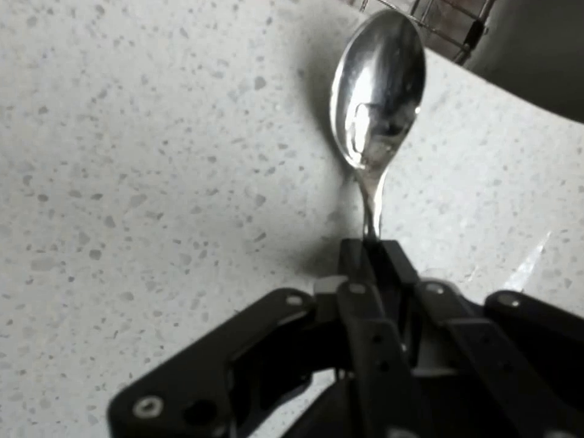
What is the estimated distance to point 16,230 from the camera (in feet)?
0.47

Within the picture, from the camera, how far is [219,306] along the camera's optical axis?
0.539ft

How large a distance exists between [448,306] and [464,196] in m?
0.07

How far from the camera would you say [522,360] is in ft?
0.30

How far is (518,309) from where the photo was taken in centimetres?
11.6

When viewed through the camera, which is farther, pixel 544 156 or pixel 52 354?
pixel 544 156

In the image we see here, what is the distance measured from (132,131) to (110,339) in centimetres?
7.3

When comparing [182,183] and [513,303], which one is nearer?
[513,303]

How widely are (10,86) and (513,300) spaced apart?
0.16m

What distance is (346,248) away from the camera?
0.16m

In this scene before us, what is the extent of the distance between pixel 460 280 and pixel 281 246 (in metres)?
0.08

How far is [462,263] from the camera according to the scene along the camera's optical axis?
184 mm

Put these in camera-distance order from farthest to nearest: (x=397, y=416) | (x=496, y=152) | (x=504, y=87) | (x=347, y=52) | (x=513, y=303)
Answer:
(x=504, y=87)
(x=496, y=152)
(x=347, y=52)
(x=513, y=303)
(x=397, y=416)

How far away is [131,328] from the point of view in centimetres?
15.8

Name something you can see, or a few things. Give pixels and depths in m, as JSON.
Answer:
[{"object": "silver spoon", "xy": [379, 91], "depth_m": 0.152}, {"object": "counter", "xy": [78, 183], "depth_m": 0.144}]

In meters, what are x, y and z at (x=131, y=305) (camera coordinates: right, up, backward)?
(-0.056, -0.030, -0.157)

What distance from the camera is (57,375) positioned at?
0.510 feet

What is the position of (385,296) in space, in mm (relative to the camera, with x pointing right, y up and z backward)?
(31, -26, -148)
